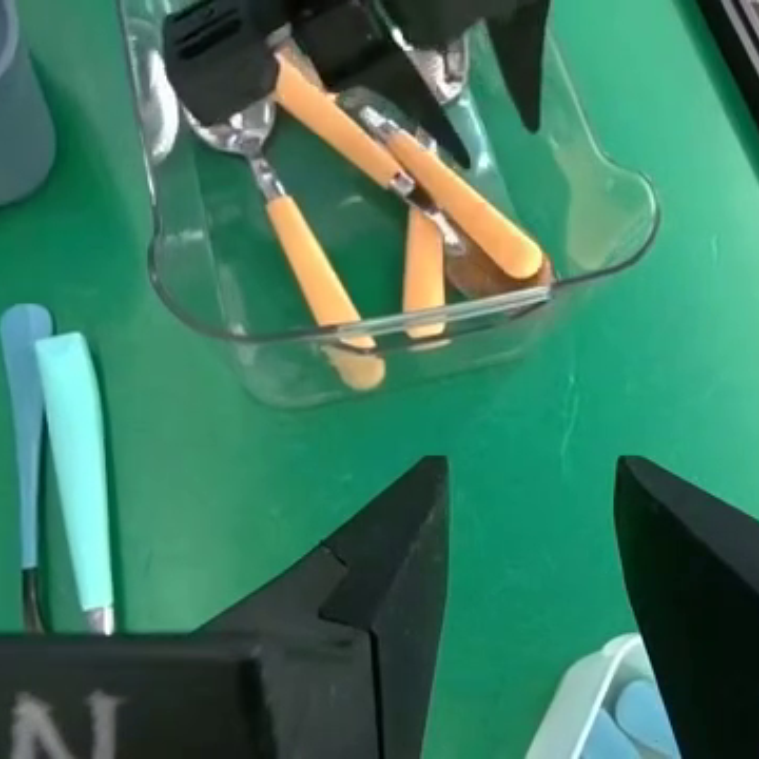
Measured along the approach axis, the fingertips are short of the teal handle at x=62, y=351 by 16 centimetres.
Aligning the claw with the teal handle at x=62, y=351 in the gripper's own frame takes 18 centimetres left and 3 centimetres down.
